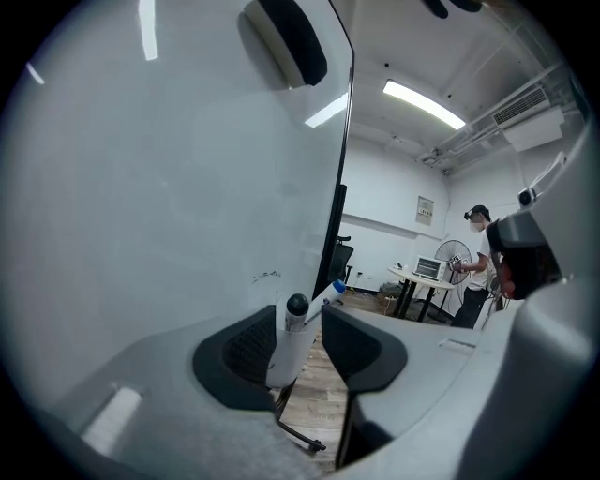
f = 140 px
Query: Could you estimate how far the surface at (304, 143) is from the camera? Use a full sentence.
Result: From where the picture was taken, the surface at (304, 143) is about 17.2 cm away.
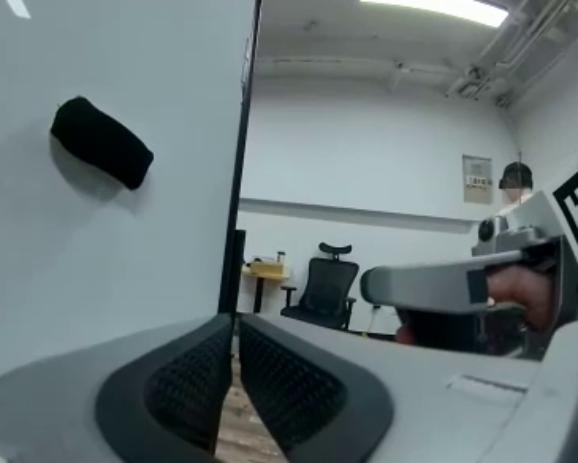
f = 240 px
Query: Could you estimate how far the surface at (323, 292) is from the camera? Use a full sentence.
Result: From where the picture was taken, the surface at (323, 292) is about 244.6 cm away.
